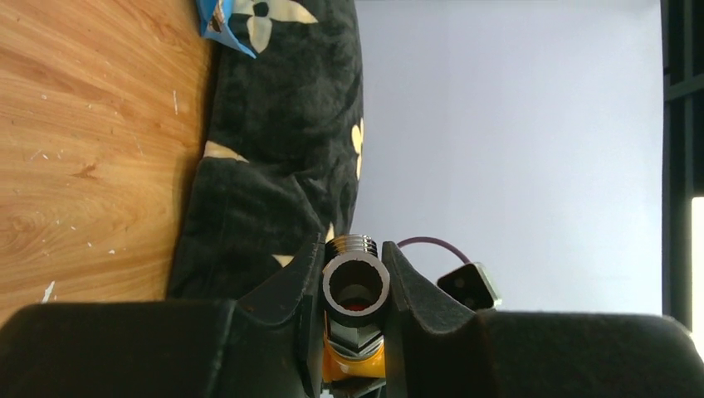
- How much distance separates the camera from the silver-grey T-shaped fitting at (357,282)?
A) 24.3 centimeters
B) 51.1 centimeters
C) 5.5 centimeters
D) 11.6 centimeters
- D
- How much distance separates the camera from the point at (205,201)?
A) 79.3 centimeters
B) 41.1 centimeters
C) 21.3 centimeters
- B
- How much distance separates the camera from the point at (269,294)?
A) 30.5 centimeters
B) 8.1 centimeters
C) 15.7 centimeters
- B
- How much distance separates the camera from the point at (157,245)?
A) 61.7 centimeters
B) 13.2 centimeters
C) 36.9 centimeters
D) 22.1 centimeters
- C
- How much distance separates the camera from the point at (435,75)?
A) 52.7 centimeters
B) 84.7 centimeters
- B
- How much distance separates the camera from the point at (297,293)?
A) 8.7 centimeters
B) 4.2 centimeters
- A
